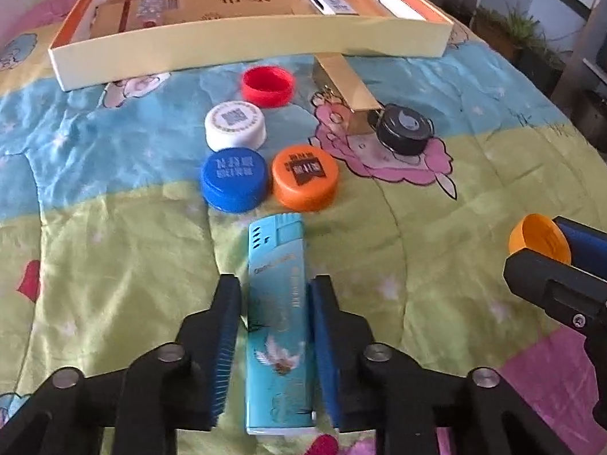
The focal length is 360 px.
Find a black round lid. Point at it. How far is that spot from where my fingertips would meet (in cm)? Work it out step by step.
Where the fingertips would meet: at (277, 285), depth ~ 13.1 cm
Black round lid: at (402, 130), depth ~ 17.7 cm
Ahead = object depth - fingertip depth = 17.7 - 13.1 = 4.6 cm
Right of the fingertips ~ 6.6 cm
Down from the fingertips ~ -6.7 cm
Straight-line distance = sqrt(ahead**2 + right**2 + down**2) = sqrt(4.6**2 + 6.6**2 + (-6.7)**2) = 10.5 cm
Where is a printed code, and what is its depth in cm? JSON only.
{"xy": [235, 116], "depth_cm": 17.3}
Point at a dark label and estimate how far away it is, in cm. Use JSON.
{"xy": [305, 176], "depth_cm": 15.0}
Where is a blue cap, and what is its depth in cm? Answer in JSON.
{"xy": [234, 176], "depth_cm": 14.8}
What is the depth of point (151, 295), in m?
0.124
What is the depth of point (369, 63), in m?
0.236
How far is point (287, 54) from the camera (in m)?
0.229
